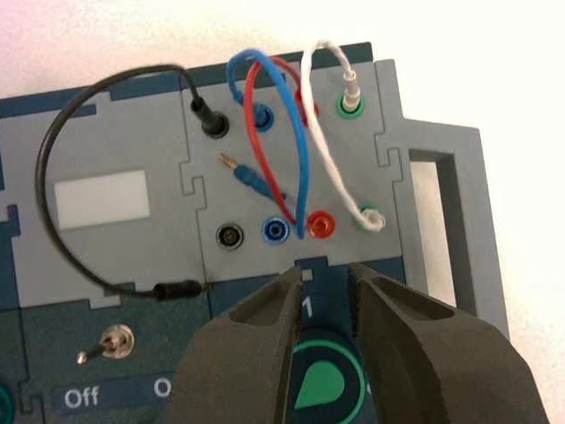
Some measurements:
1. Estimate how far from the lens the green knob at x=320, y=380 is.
Around 0.164 metres.
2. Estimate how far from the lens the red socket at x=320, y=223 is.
Around 0.184 metres.
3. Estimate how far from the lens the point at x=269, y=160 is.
Around 0.187 metres.
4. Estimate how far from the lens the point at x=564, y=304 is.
Around 0.254 metres.
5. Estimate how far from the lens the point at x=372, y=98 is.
Around 0.183 metres.
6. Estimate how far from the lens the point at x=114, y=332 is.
Around 0.192 metres.
